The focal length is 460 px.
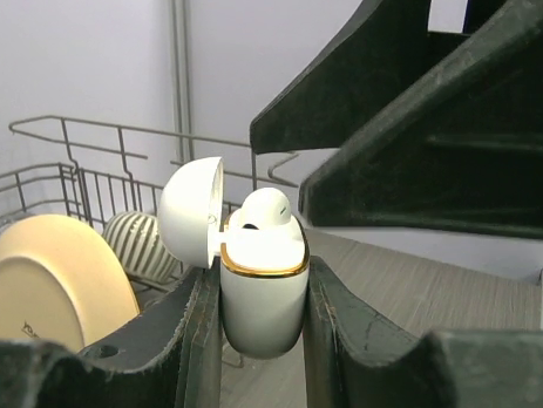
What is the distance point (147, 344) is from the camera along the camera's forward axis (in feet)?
0.254

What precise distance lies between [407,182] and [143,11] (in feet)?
2.797

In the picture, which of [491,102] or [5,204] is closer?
[491,102]

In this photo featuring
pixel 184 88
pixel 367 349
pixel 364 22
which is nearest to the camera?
pixel 367 349

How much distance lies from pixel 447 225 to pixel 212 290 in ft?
0.211

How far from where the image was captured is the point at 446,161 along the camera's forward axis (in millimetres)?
118

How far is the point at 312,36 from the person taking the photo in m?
0.810

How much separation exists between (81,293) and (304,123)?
22.9 cm

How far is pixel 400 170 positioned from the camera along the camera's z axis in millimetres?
117

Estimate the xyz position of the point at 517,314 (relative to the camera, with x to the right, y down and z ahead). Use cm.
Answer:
(34.3, 15.4, 63.2)

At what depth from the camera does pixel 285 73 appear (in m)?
0.860

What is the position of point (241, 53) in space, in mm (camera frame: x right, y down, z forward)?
(-59, -291, 891)

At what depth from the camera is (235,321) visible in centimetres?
11.4

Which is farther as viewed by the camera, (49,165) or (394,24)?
(49,165)

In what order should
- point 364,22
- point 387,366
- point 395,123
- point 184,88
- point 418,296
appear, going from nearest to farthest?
point 387,366, point 395,123, point 364,22, point 418,296, point 184,88

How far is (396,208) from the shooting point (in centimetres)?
12.1

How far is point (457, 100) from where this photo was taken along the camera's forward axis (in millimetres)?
113

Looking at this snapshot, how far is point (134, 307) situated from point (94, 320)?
2.9 cm

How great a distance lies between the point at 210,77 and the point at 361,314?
0.907m

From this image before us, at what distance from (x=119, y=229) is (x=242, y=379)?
228 millimetres

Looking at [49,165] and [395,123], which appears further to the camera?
[49,165]

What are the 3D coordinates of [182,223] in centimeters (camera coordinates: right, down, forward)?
(-2.1, 0.4, 10.6)

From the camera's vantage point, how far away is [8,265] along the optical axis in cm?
36.8
